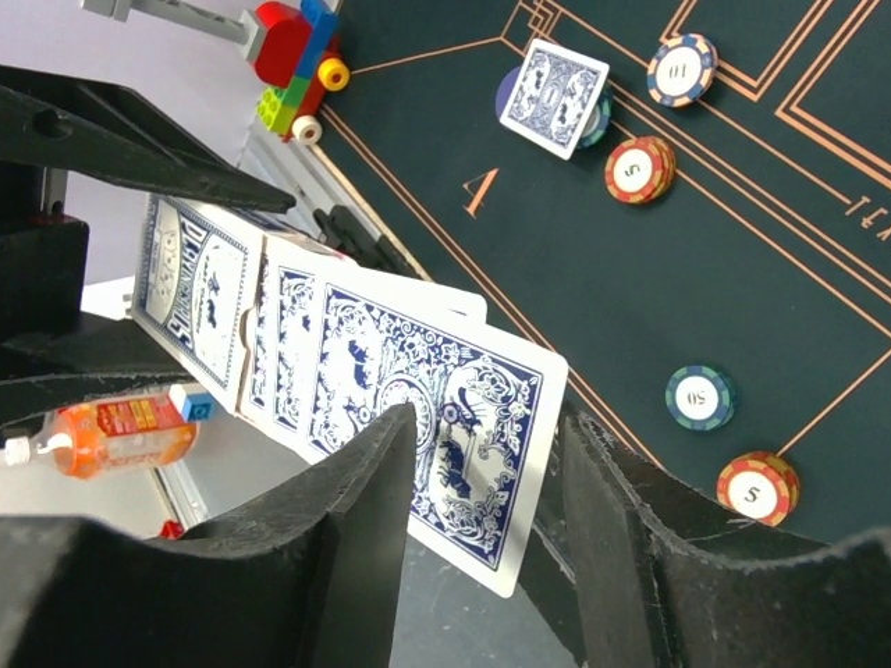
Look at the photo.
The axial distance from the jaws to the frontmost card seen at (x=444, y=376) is 1.7 centimeters.
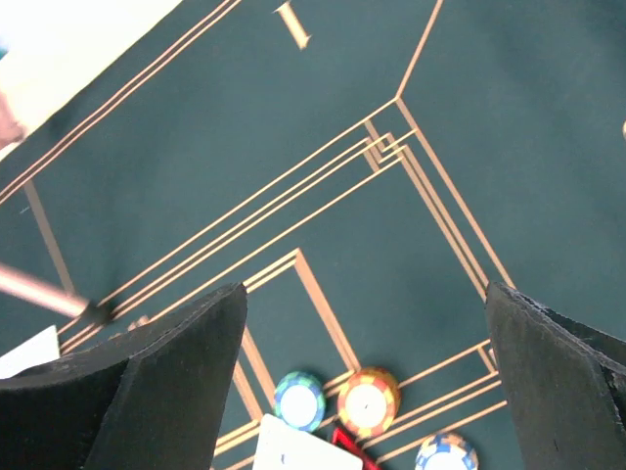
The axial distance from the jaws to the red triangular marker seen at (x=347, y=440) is 2.1 centimeters.
